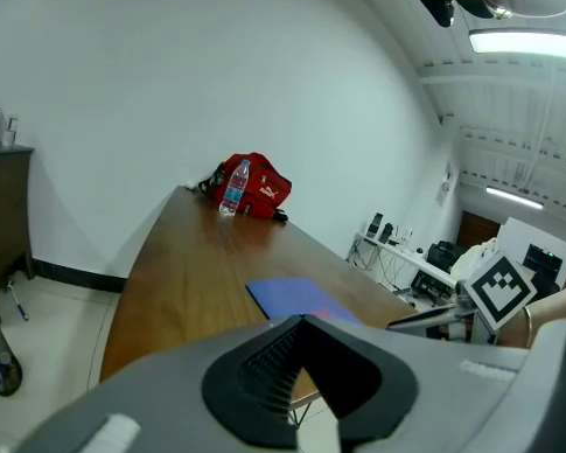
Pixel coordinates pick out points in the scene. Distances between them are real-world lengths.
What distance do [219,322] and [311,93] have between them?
1.250m

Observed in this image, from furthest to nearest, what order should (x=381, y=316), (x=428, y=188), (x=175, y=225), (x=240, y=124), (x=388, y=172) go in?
(x=428, y=188) → (x=388, y=172) → (x=240, y=124) → (x=175, y=225) → (x=381, y=316)

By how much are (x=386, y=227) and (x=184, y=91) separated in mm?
1781

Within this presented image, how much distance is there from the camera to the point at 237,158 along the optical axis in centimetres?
79.3

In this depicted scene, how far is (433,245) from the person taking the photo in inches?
99.20

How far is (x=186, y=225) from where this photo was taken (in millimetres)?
416

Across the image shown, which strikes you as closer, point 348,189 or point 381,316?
point 381,316

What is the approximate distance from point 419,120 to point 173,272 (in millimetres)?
2554

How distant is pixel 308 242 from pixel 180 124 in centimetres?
82.8

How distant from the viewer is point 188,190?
829mm

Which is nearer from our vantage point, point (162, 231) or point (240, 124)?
point (162, 231)

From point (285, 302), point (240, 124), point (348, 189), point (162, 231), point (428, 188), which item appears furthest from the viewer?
point (428, 188)

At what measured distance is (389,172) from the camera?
1.556 meters

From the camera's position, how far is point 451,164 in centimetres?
189.1

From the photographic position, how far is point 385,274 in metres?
1.975

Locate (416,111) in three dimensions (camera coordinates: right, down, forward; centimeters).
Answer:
(146.7, -132.0, 148.1)

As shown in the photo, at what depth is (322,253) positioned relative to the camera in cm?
59.9

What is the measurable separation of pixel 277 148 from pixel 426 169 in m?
2.206

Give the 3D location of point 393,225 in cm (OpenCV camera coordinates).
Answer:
(136.4, -1.6, 194.2)

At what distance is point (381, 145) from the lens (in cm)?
138.6

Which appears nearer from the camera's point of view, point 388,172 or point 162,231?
point 162,231

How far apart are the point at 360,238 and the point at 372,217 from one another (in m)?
0.262

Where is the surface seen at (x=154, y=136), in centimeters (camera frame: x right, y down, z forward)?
(-62.0, -43.7, 70.4)
